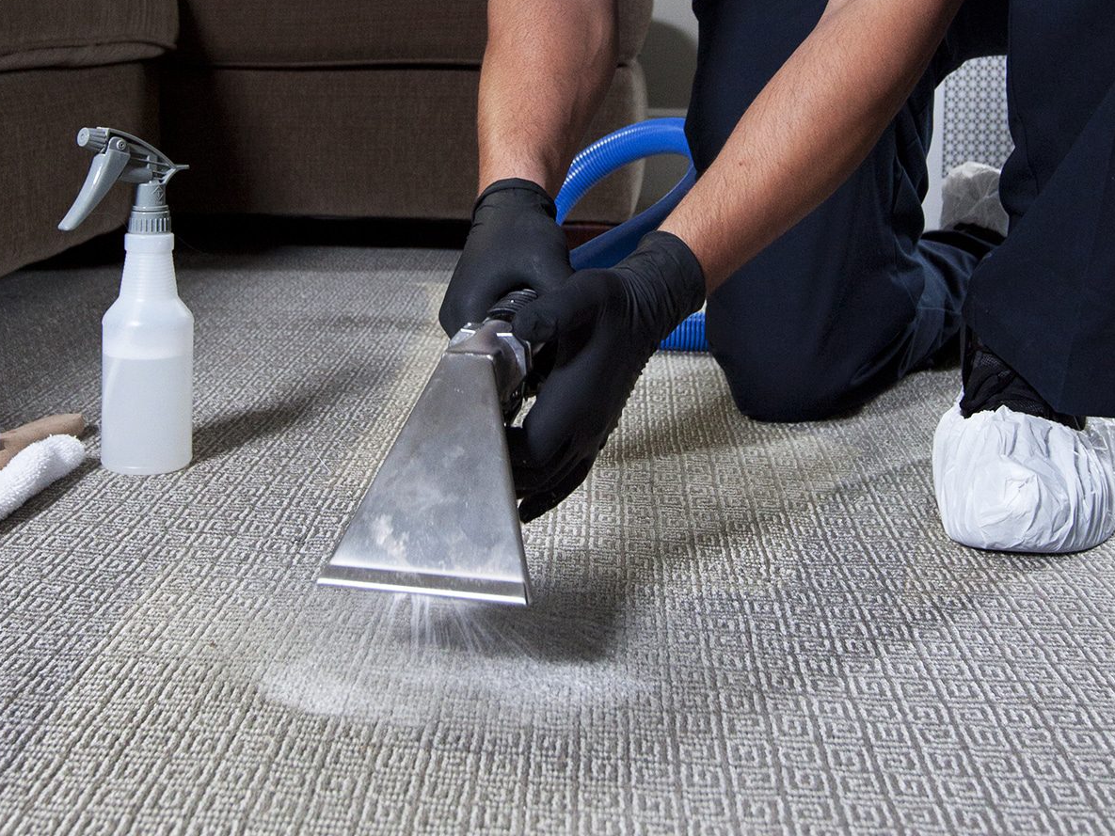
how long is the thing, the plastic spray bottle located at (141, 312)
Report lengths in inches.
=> 9.6 inches
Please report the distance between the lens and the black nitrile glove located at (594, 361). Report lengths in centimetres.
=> 108.4 centimetres
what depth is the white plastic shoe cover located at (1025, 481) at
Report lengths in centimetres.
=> 121.1 centimetres
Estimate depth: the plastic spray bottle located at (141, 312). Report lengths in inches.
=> 50.8 inches
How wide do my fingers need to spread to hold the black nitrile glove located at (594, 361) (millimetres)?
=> 81 millimetres
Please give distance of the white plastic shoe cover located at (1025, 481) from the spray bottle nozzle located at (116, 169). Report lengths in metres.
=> 0.657 metres
